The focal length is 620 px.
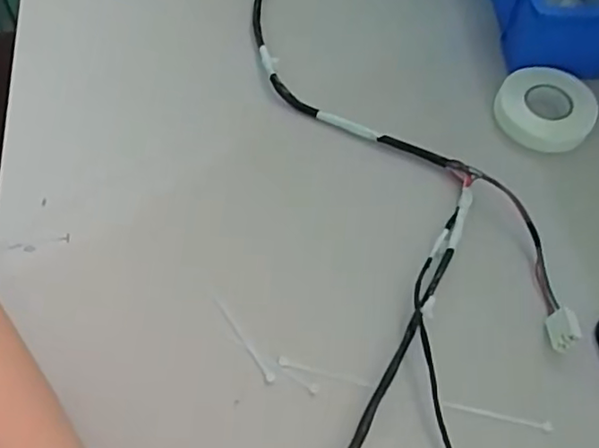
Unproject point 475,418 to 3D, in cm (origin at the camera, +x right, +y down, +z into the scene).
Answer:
(12.5, 13.8, 44.7)

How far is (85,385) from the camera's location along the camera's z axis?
448 millimetres

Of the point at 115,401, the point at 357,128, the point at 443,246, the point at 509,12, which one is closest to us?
the point at 115,401

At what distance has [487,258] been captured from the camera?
1.658ft

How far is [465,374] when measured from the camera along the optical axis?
1.501 feet

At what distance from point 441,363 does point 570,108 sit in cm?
28.1

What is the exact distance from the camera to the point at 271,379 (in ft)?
1.490

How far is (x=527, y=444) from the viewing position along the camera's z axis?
1.444 ft

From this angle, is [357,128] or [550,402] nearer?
[550,402]

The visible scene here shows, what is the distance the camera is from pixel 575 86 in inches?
22.99

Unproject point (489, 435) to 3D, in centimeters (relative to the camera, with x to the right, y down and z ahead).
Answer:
(13.3, 14.9, 44.2)

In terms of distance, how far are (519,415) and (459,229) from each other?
150mm

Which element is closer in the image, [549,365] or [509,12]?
[549,365]

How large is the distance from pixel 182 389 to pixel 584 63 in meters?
0.500

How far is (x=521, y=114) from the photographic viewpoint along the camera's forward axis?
57.6cm

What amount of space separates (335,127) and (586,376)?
290 millimetres

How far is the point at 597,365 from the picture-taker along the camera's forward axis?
471 millimetres

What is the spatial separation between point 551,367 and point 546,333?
2.5cm

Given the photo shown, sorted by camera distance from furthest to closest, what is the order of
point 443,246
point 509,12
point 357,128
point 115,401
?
1. point 509,12
2. point 357,128
3. point 443,246
4. point 115,401

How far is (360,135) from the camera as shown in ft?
1.865

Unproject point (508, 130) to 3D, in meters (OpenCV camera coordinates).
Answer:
(0.190, -0.086, 0.578)

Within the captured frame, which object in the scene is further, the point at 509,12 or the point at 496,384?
the point at 509,12
